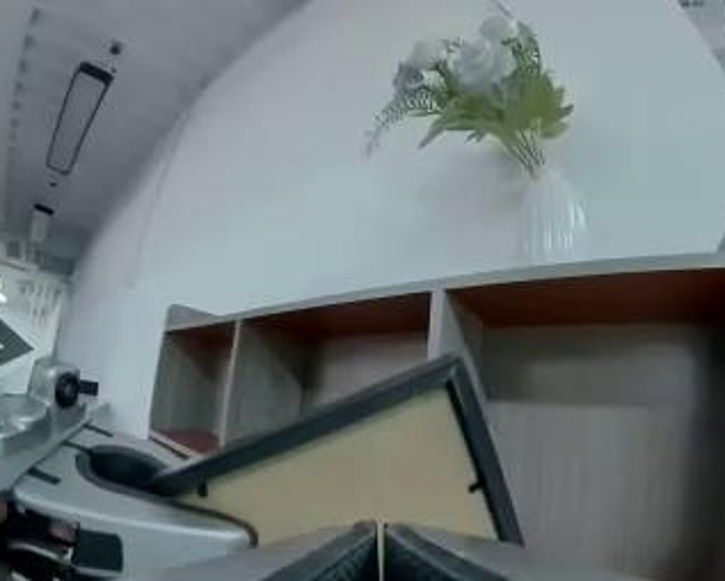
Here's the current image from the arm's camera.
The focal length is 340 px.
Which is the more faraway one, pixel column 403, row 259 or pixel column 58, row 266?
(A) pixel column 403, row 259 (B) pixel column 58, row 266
B

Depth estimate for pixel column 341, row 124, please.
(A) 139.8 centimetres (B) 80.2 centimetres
B

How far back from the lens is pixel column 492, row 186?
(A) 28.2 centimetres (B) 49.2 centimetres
B

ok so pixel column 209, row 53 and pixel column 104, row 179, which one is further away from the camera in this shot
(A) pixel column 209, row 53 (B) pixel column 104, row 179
B

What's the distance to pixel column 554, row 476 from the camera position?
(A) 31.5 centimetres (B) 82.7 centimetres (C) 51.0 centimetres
A

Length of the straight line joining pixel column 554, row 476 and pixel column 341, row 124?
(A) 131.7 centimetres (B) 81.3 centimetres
B

